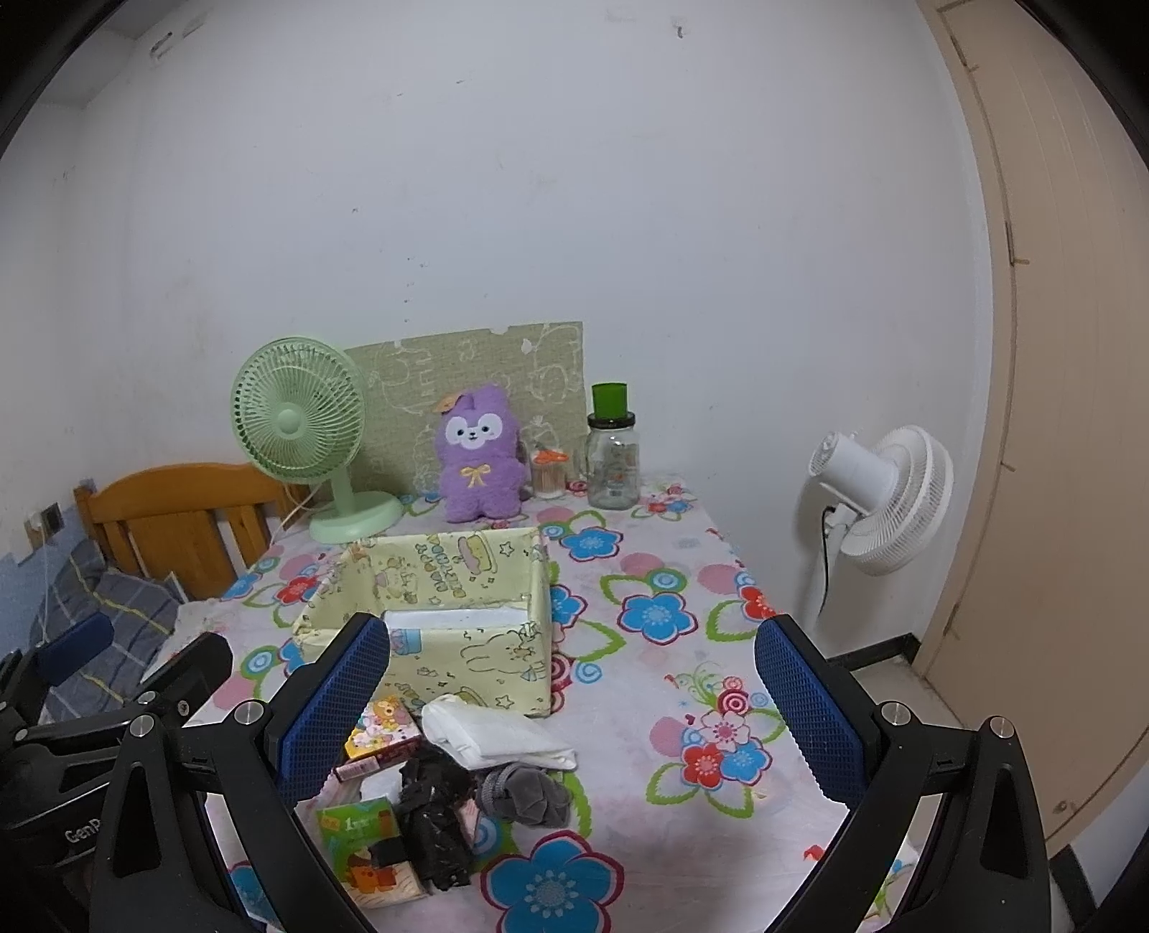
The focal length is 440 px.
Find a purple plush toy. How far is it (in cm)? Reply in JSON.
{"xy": [476, 442], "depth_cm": 66.5}
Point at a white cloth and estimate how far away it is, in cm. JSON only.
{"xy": [480, 736], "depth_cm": 23.1}
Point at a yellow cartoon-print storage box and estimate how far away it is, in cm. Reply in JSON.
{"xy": [460, 601], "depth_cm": 43.5}
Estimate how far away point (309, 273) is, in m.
0.63
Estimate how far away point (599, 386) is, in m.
0.63
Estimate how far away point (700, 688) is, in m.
0.34
